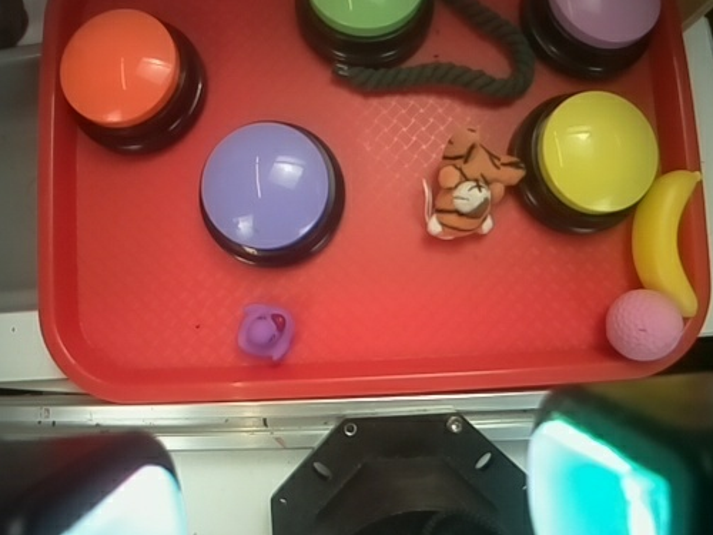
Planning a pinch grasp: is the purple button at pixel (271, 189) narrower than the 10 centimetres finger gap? yes
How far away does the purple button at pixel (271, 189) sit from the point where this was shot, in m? 0.254 metres
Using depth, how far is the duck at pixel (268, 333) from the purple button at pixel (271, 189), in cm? 7.9 centimetres
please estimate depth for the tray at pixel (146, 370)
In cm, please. 27.9 centimetres
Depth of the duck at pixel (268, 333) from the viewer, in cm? 26.4 centimetres
